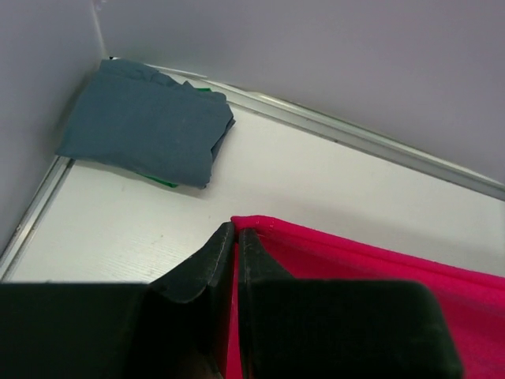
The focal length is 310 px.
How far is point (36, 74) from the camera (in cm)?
48.5
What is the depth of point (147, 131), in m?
0.542
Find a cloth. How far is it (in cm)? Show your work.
Location: (146, 124)
Opposite edges: (77, 101), (217, 153)
Size in pixels = √((217 − 77)² + (153 − 101)²) = 149 px
Real size ≈ 27.7 cm
Depth = focal length × real size / size in pixels = 310 × 27.7 / 149 = 57.6 cm
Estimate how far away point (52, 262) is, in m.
0.497
